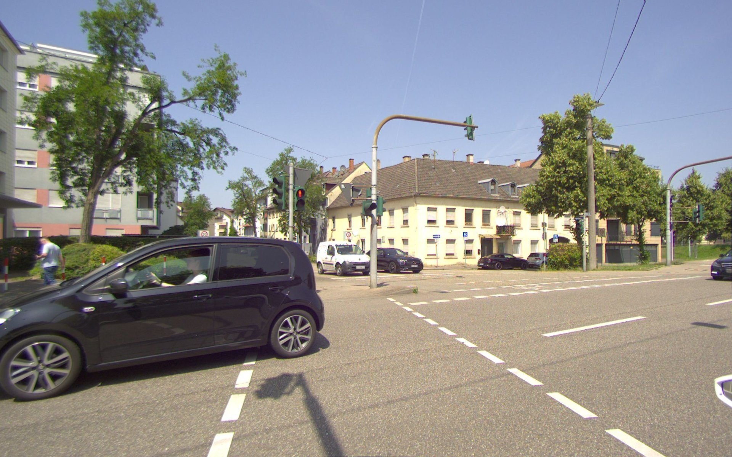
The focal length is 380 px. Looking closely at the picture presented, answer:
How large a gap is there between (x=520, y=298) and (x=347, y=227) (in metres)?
37.6

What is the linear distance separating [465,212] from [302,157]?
69.9ft

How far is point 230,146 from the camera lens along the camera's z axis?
2319cm

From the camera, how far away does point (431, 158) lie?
4192 centimetres

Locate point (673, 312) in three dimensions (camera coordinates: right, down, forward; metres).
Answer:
(6.22, 1.59, 7.65)

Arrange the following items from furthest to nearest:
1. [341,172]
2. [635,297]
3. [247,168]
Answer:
[247,168]
[341,172]
[635,297]

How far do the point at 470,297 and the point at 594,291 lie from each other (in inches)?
165

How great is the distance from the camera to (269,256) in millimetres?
4776

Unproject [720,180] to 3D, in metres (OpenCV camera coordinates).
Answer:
(34.21, -4.77, 36.51)

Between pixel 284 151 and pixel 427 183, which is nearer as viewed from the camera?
pixel 427 183

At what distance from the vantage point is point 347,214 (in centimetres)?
4704

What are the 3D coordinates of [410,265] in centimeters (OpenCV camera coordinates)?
(229, 180, 2067)

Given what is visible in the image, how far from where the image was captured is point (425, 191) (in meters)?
34.3

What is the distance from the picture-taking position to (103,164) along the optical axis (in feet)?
69.9

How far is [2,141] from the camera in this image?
88.8 feet

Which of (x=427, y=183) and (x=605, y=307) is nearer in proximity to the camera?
(x=605, y=307)

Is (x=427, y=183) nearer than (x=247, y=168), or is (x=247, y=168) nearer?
(x=427, y=183)

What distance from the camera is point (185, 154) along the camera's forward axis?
72.9 ft

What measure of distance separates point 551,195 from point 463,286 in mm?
18610

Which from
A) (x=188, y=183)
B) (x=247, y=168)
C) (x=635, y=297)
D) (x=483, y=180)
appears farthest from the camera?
(x=247, y=168)

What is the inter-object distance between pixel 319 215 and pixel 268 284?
166ft

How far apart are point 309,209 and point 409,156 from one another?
13.6m

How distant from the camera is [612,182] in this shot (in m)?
26.4
